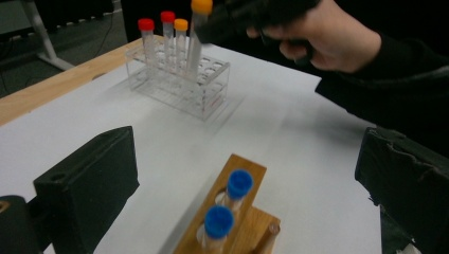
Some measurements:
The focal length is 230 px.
Give me the width of the blue cap located at x=218, y=221, please. Measure in centimeters. 1.6 cm
